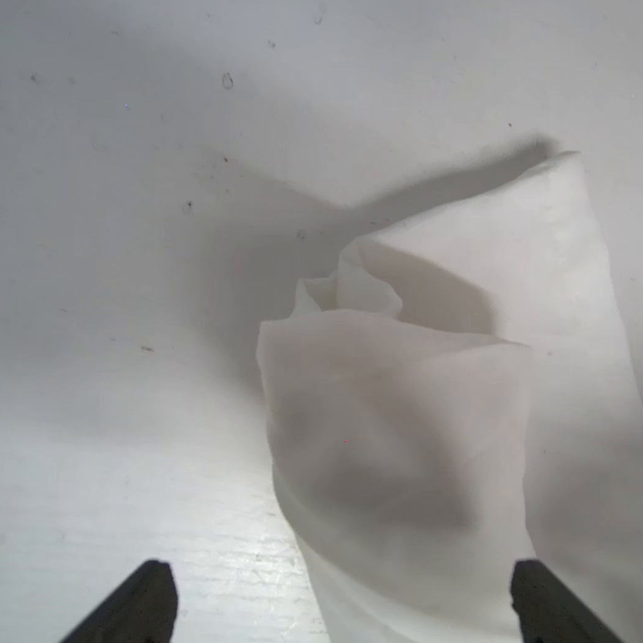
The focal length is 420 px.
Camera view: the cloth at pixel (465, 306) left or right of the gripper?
right
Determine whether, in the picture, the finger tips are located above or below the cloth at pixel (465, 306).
below
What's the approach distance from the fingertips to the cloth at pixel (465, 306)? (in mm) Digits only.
111
